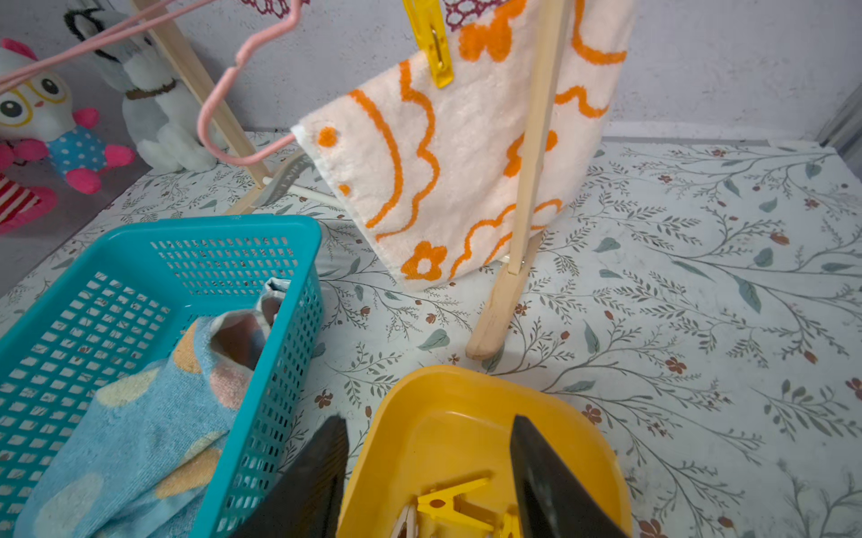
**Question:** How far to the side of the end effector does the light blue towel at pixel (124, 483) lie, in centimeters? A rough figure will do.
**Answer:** 20 to the left

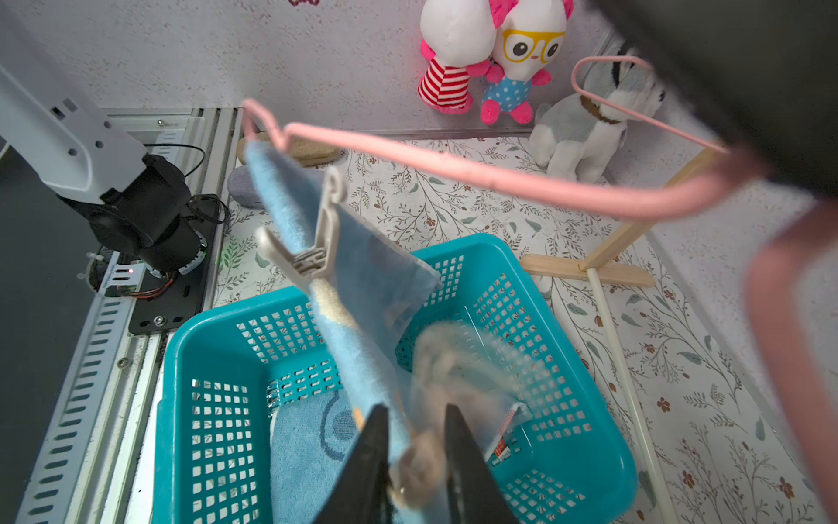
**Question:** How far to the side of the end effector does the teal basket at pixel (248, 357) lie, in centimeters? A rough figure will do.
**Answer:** 18 to the left

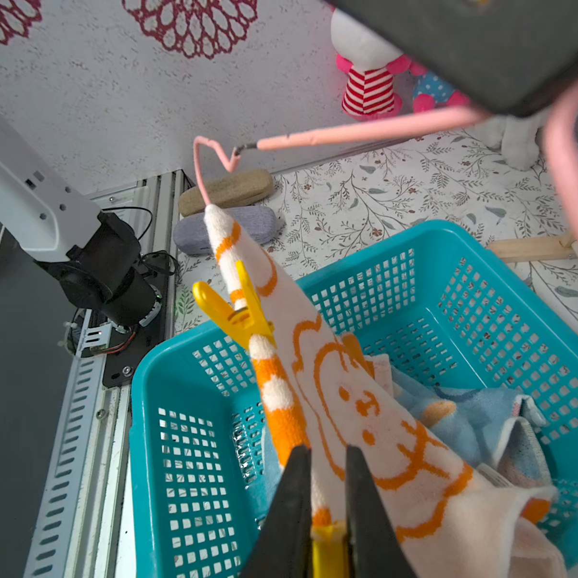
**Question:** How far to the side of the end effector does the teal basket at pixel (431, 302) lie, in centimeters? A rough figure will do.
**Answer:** 13 to the right

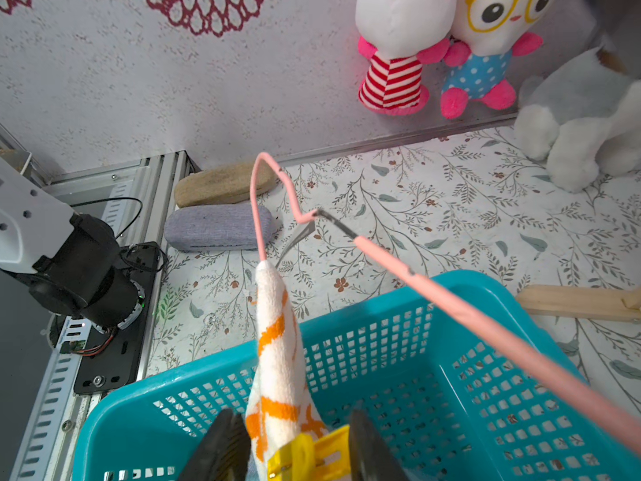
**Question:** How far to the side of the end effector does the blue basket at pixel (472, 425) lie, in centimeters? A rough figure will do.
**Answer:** 17 to the right

